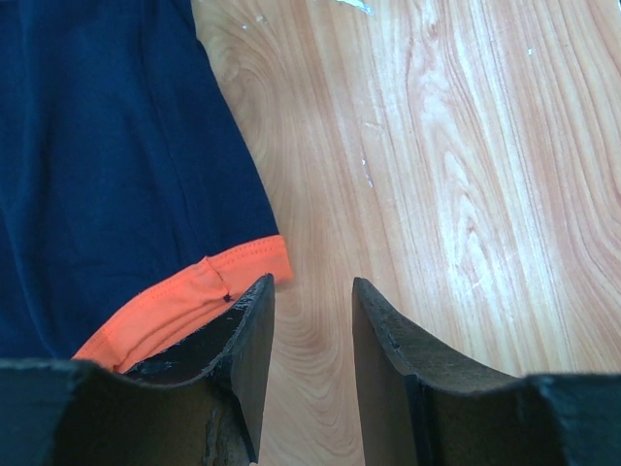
How far are the fingers' ends from the underwear? Use cm.
Around 11.1 cm
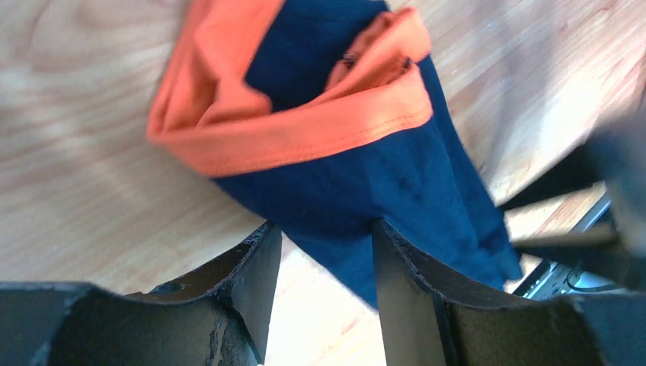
How far are the fingers' ends from the underwear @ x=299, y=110? Use cm.
Around 5.6 cm
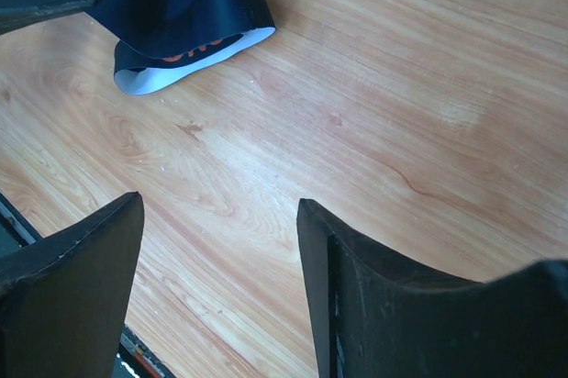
How far are the fingers' ends from the underwear @ x=180, y=5? Use cm.
Around 15.5 cm
